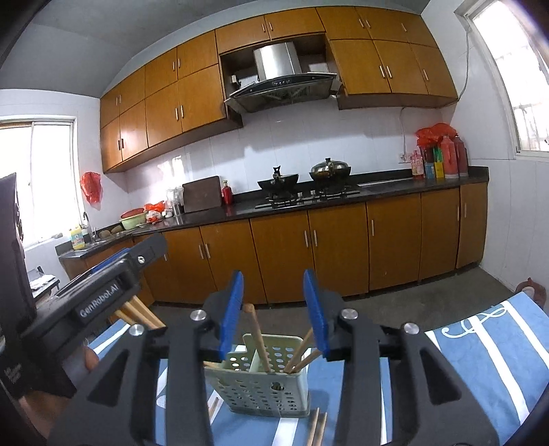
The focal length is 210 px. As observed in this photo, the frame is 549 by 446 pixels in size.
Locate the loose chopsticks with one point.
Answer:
[322, 427]

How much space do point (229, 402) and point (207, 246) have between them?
51.42 inches

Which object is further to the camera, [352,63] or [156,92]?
[156,92]

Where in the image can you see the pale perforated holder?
(264,381)

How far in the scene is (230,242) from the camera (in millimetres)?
1431

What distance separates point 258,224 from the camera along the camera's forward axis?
1370mm

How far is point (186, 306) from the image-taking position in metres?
1.697

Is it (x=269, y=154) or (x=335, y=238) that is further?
(x=269, y=154)

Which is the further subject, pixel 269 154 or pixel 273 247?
pixel 269 154

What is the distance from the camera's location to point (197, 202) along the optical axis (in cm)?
193.9

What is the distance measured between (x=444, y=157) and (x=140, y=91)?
282.1 centimetres

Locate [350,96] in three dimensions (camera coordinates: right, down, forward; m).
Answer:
(0.576, -0.946, 1.291)

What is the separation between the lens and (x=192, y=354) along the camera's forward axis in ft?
0.197

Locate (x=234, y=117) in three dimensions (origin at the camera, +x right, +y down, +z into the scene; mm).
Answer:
(-327, -880, 1576)

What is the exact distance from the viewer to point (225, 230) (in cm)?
141.4

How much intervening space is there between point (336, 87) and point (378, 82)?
1.127ft

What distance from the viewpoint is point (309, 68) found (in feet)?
5.093

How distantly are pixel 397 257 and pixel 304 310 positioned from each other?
2.532ft

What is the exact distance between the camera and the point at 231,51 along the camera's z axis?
1285mm

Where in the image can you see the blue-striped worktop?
[487,347]
